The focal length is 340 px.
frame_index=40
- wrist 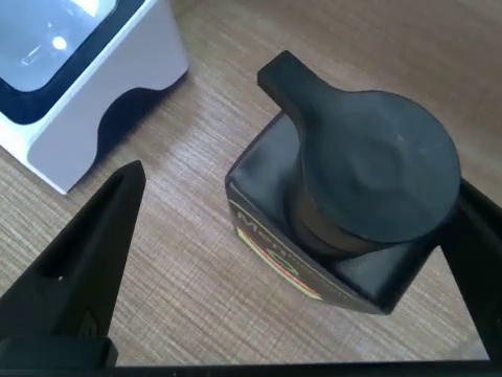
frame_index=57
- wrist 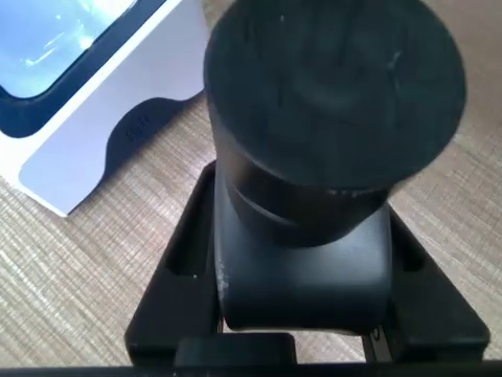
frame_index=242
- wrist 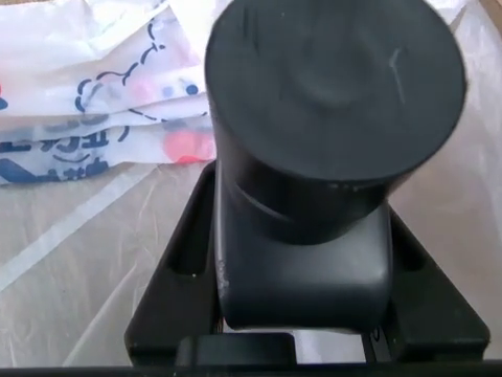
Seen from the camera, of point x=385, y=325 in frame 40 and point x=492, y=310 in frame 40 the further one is point x=385, y=325 in frame 40.
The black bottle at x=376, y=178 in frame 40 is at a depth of 6.4cm.
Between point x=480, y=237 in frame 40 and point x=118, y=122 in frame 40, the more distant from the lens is point x=118, y=122 in frame 40.
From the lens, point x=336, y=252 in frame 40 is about 8.3cm away.
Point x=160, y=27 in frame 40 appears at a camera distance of 16.9cm.
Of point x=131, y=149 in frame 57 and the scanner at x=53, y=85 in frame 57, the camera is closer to the scanner at x=53, y=85 in frame 57.
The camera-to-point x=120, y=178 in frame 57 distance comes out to 17.6cm.
